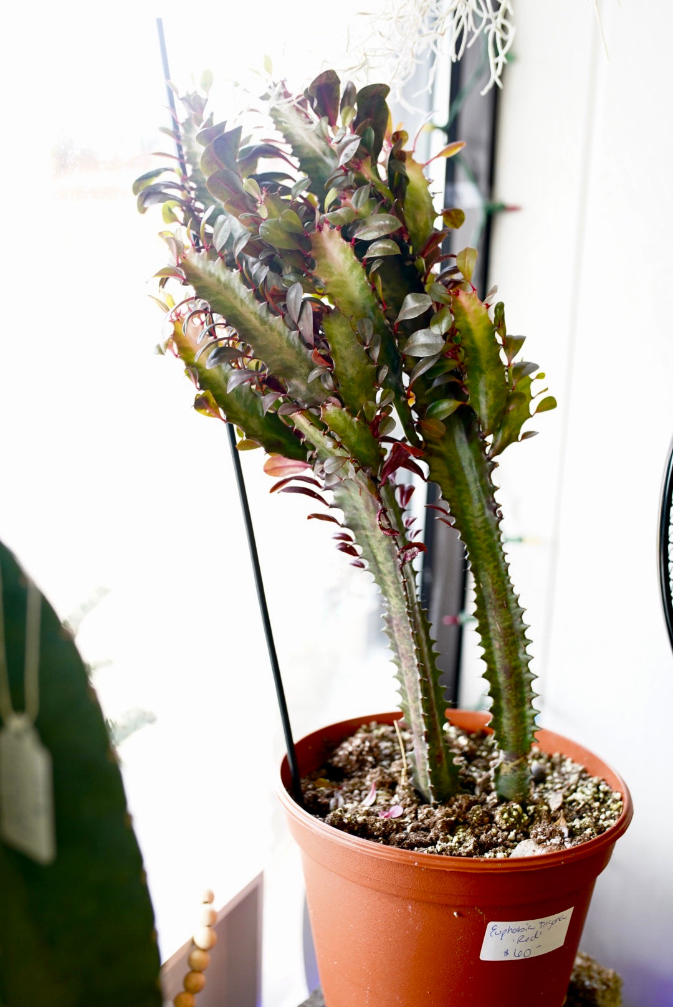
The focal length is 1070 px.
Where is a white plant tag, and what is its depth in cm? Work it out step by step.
Location: (524, 938)
Endpoints: (482, 949), (568, 925)
Span in pixels = √((568 - 482)² + (949 - 925)²) = 89 px
Actual span ≈ 4.9 cm
Distance = focal length · actual span / span in pixels = 1070 · 4.9 / 89 = 58.9 cm
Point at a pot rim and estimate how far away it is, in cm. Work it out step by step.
Location: (439, 857)
Endpoints: (282, 802), (617, 836)
Span in pixels = √((617 - 282)² + (836 - 802)²) = 337 px
Actual span ≈ 18.1 cm
Distance = focal length · actual span / span in pixels = 1070 · 18.1 / 337 = 57.5 cm
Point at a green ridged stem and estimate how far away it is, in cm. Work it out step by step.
Location: (491, 594)
Endpoints: (455, 413), (525, 797)
Span in pixels = √((525 - 455)² + (797 - 413)²) = 390 px
Actual span ≈ 23.3 cm
Distance = focal length · actual span / span in pixels = 1070 · 23.3 / 390 = 63.9 cm
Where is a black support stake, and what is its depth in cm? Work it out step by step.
Location: (247, 506)
Endpoints: (156, 23), (301, 802)
Span in pixels = √((301 - 156)² + (802 - 23)²) = 792 px
Actual span ≈ 47.5 cm
Distance = focal length · actual span / span in pixels = 1070 · 47.5 / 792 = 64.2 cm
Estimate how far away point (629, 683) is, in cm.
87.8
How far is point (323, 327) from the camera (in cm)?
58.1
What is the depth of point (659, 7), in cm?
79.8
